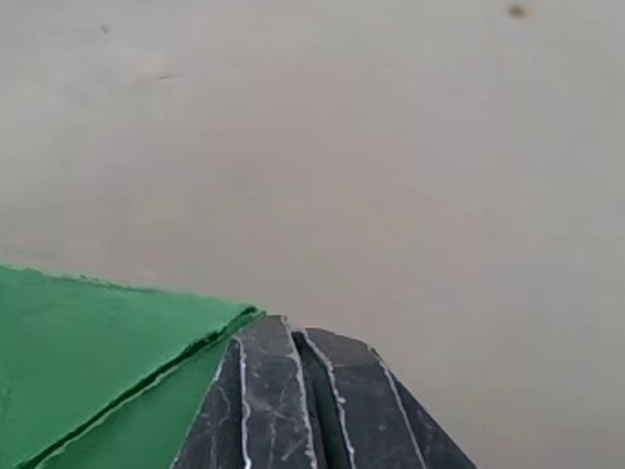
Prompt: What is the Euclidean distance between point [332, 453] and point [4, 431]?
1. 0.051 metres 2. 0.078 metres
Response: 1. 0.051 metres

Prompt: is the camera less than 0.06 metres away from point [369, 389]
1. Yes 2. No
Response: 2. No

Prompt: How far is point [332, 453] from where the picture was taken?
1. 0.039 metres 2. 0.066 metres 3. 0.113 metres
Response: 2. 0.066 metres

